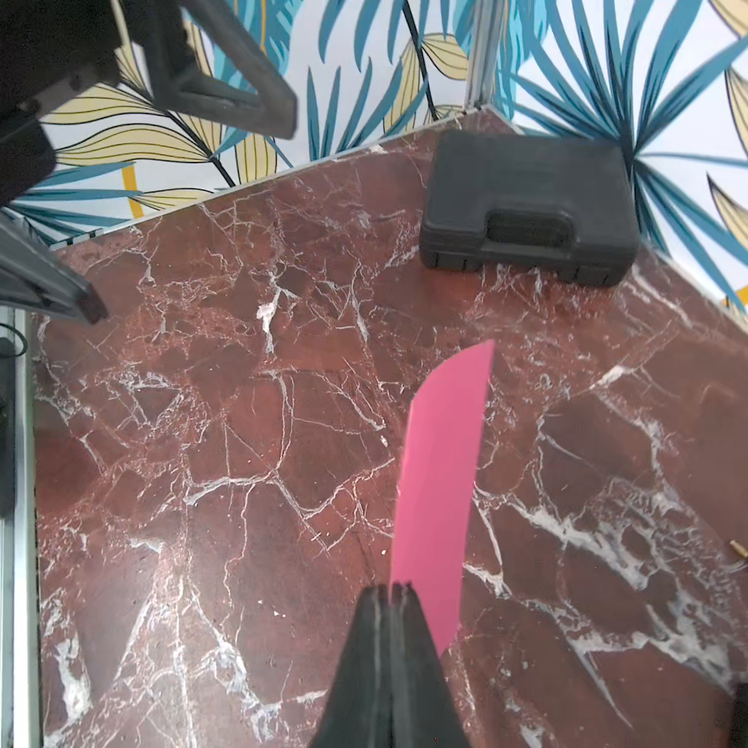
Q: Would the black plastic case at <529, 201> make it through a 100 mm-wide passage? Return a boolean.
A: False
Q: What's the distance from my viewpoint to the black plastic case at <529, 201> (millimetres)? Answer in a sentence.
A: Seen from the camera, the black plastic case at <529, 201> lies at a depth of 472 mm.
